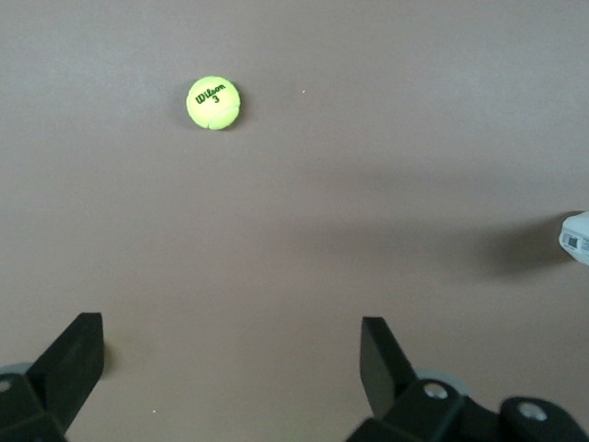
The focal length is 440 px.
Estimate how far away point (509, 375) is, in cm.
66.2
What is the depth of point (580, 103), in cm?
60.9
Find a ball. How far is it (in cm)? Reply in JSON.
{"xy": [213, 100], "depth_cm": 54.6}
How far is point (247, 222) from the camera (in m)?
0.633
